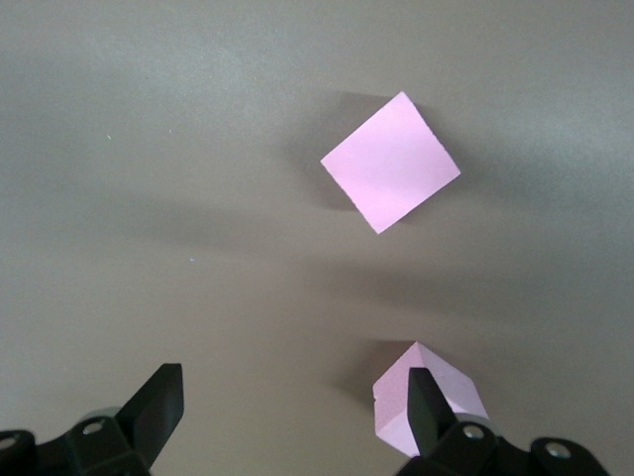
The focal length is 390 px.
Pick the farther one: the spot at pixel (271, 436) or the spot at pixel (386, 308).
the spot at pixel (271, 436)
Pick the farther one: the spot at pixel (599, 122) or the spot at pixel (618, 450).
the spot at pixel (618, 450)
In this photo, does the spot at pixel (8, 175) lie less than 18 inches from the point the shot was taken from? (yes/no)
yes
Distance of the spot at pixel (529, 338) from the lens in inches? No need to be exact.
13 inches
